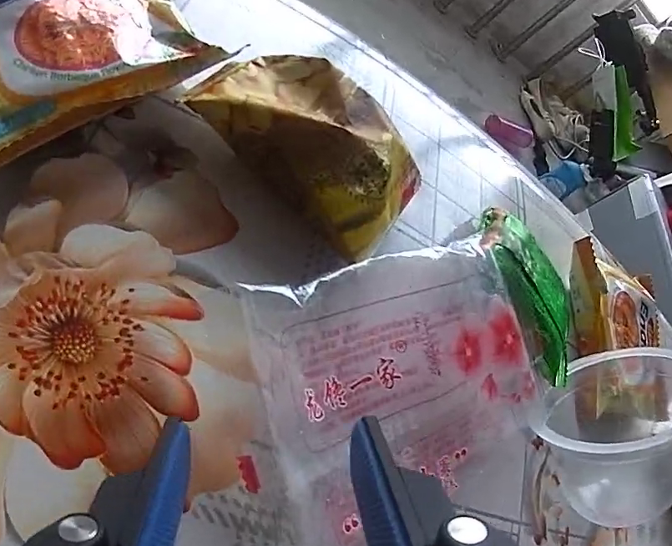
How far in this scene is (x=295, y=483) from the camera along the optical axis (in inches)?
5.31

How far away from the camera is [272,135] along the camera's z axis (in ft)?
0.509

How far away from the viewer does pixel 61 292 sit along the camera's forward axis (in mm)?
118

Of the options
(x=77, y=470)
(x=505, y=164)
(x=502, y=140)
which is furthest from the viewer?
(x=502, y=140)

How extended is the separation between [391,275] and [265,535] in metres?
0.085

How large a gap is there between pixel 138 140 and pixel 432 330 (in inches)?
4.34

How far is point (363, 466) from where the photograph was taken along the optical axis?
102 millimetres

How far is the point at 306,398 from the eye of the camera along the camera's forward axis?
141 millimetres

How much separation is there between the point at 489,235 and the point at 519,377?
0.201 feet

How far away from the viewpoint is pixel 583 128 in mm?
1670

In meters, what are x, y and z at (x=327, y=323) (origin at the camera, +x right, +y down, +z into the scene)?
(-0.002, 0.014, 0.145)

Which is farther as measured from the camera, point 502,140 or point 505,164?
point 502,140

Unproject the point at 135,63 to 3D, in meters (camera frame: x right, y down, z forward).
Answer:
(-0.059, -0.066, 0.140)

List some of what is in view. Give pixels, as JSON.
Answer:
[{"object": "printed clear bag", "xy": [389, 366]}, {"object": "clear plastic cup", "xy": [618, 442]}]

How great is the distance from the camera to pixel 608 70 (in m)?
1.036

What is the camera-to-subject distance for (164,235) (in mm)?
142

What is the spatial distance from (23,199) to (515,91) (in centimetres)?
182.0

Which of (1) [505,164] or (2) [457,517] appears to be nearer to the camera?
(2) [457,517]
